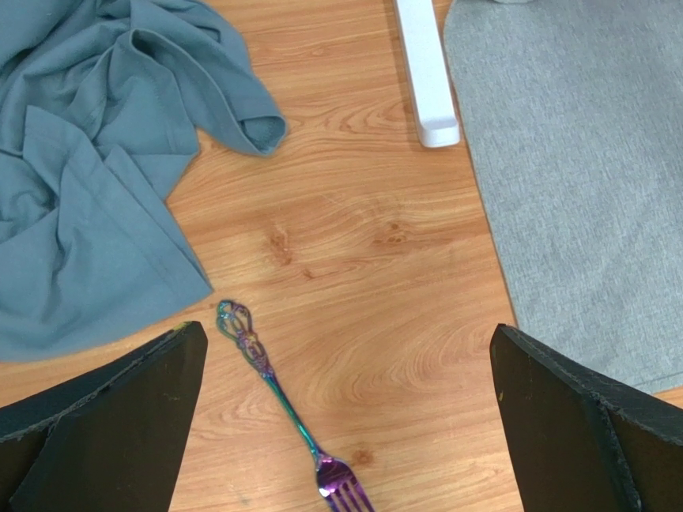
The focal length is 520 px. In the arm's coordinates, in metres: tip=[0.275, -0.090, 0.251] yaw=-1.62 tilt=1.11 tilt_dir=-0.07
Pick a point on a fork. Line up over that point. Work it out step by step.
Fork: pixel (341, 491)
Where the gripper would land: (331, 371)
Offset right in the image ≈ 0.009 m
Offset up in the image ≈ -0.085 m
Image right, in the arm's axes = (cos(yaw), sin(yaw)) = (cos(-1.62), sin(-1.62)) = (-0.049, -0.999)
Image up, in the arm's axes = (-sin(yaw), cos(yaw)) = (0.999, -0.049)
Move = offset right * image right + offset up * image up = 0.009 * (-0.049, -0.999) + (-0.085) * (0.999, -0.049) = (-0.085, -0.005) m
New position = tip + move = (0.275, -0.090) + (-0.085, -0.005) = (0.190, -0.095) m
Length of the move = sqrt((-0.085)^2 + (-0.005)^2) = 0.085 m
Lined up before moving (within 0.02 m)? 0.085 >= 0.02, so no
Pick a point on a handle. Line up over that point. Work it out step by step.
Handle: pixel (232, 311)
Where the gripper would land: (331, 371)
Offset right in the image ≈ -0.075 m
Offset up in the image ≈ 0.042 m
Image right, in the arm's axes = (cos(yaw), sin(yaw)) = (cos(-1.62), sin(-1.62)) = (-0.049, -0.999)
Image up, in the arm's axes = (-sin(yaw), cos(yaw)) = (0.999, -0.049)
Move = offset right * image right + offset up * image up = -0.075 * (-0.049, -0.999) + 0.042 * (0.999, -0.049) = (0.046, 0.073) m
New position = tip + move = (0.275, -0.090) + (0.046, 0.073) = (0.321, -0.017) m
Length of the move = sqrt(0.046^2 + 0.073^2) = 0.086 m
Lined up before moving (within 0.02 m)? 0.086 >= 0.02, so no
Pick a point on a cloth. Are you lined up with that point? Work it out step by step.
Cloth: pixel (654, 94)
Where the gripper would land: (331, 371)
Offset right in the image ≈ 0.278 m
Offset up in the image ≈ 0.243 m
Image right, in the arm's axes = (cos(yaw), sin(yaw)) = (cos(-1.62), sin(-1.62)) = (-0.049, -0.999)
Image up, in the arm's axes = (-sin(yaw), cos(yaw)) = (0.999, -0.049)
Move = offset right * image right + offset up * image up = 0.278 * (-0.049, -0.999) + 0.243 * (0.999, -0.049) = (0.229, -0.290) m
New position = tip + move = (0.275, -0.090) + (0.229, -0.290) = (0.504, -0.380) m
Length of the move = sqrt(0.229^2 + (-0.290)^2) = 0.370 m
Lined up (within 0.02 m)? 0.370 >= 0.02, so no
